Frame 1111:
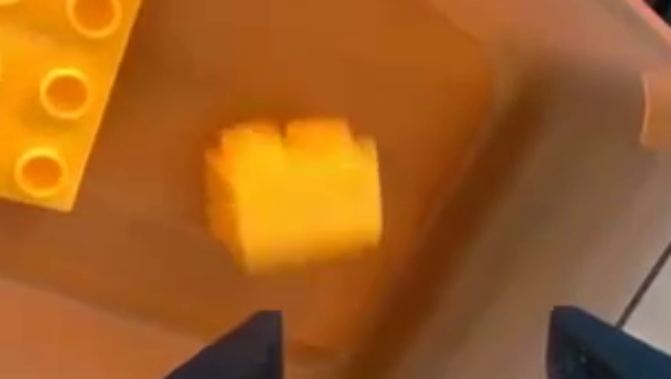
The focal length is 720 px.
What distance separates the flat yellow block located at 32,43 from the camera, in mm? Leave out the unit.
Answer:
130
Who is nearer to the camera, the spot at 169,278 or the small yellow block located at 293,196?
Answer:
small yellow block located at 293,196
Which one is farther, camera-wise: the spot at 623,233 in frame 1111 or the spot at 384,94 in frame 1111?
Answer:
spot at 384,94 in frame 1111
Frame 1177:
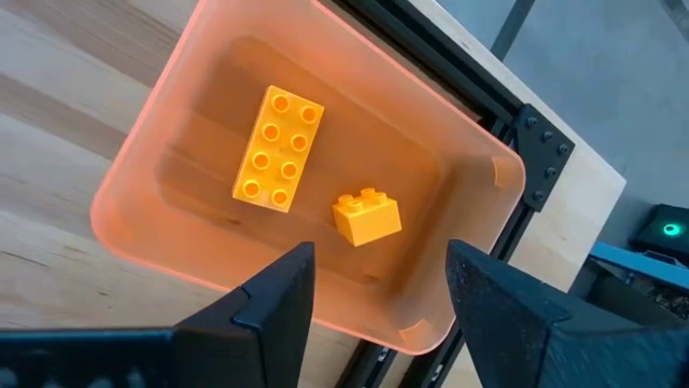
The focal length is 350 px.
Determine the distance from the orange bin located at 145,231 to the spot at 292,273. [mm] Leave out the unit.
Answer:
116
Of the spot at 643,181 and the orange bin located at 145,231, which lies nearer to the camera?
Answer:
orange bin located at 145,231
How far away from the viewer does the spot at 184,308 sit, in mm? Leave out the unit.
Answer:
214
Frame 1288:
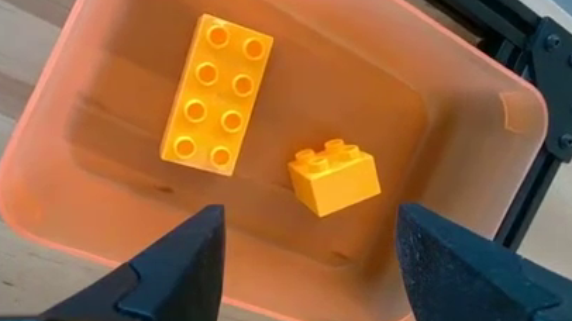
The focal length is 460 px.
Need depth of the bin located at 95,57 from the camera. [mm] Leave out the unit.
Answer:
195
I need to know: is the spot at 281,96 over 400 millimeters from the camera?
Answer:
no
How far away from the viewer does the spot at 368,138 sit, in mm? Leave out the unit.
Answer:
247
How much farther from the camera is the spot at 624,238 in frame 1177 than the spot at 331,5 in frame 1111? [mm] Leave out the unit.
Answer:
1602
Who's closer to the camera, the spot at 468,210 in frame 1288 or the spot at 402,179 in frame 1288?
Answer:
spot at 468,210 in frame 1288
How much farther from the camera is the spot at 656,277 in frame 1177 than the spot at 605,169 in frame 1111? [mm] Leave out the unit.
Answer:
834
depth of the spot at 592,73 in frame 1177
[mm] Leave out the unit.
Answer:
1472
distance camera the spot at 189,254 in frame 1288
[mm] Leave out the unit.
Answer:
77
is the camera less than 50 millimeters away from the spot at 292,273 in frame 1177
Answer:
no
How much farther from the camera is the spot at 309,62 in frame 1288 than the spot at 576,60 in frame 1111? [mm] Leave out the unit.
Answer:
51
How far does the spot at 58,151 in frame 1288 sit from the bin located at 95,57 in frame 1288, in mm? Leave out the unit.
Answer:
44
